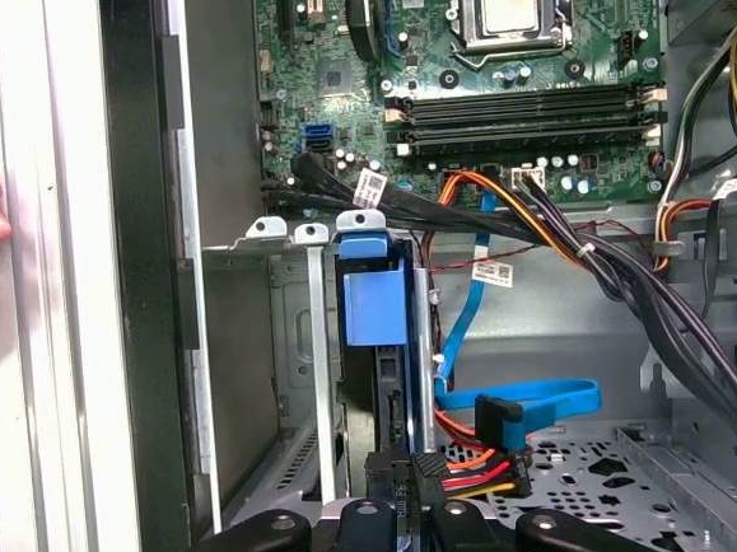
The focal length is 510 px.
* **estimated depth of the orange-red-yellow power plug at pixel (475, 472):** 0.171 m
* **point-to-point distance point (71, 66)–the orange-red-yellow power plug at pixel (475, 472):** 0.381 m
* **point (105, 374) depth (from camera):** 0.365 m
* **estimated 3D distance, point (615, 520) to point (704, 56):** 0.273 m
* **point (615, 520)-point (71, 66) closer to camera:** point (615, 520)
